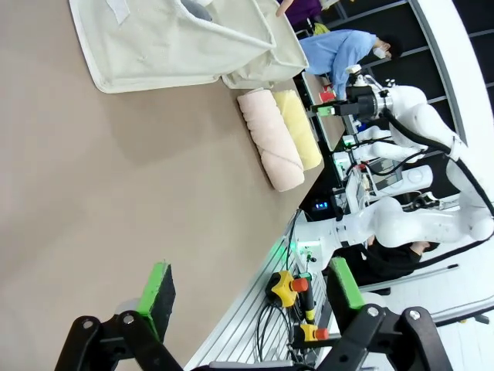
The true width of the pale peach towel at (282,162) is 2.8 inches.
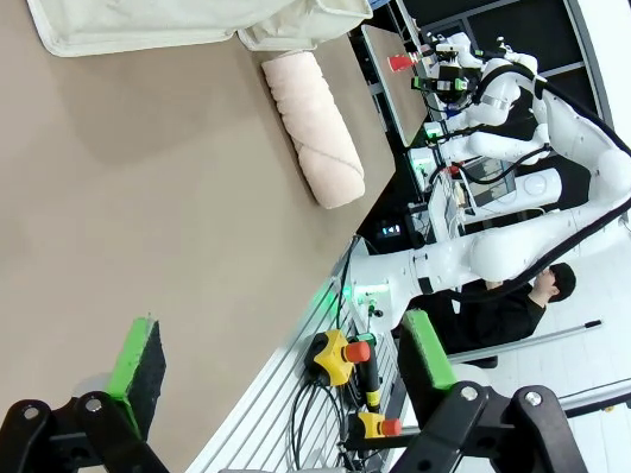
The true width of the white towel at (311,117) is 2.8 inches.
